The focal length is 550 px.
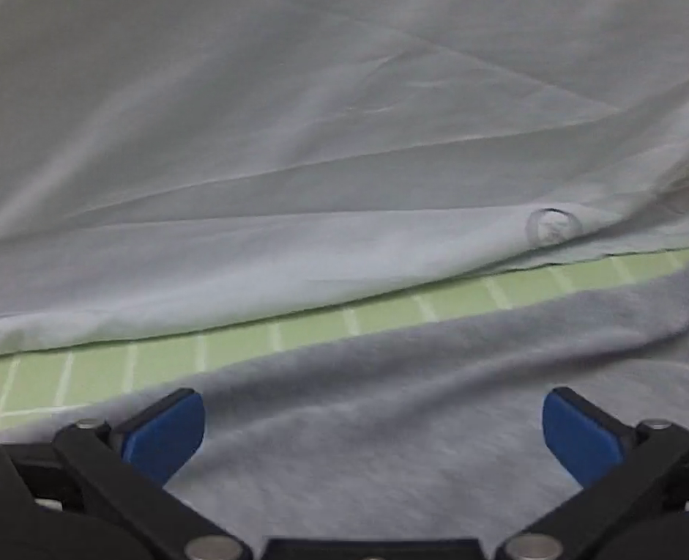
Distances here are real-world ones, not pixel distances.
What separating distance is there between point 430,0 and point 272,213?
132 millimetres

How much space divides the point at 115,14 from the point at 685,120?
0.29 meters

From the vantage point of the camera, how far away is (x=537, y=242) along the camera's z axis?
0.28 meters

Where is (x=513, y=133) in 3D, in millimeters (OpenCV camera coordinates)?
(86, -75, 263)

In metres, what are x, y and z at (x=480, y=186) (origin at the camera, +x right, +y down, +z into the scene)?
(0.071, -0.049, 0.278)

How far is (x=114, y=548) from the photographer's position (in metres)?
0.06

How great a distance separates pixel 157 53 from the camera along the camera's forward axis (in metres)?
0.22

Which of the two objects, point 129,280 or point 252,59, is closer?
point 252,59

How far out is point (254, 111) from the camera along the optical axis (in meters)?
0.25

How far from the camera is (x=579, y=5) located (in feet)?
0.72

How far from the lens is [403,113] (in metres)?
0.26

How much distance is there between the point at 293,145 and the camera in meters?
0.26

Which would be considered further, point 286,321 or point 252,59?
point 286,321

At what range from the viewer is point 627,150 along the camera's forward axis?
0.27 metres

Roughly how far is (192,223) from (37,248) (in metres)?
0.09

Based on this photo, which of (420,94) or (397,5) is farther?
(420,94)

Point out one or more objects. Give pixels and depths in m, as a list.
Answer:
- pale quilt (331,43): 0.236 m

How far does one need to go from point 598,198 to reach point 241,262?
0.20 meters
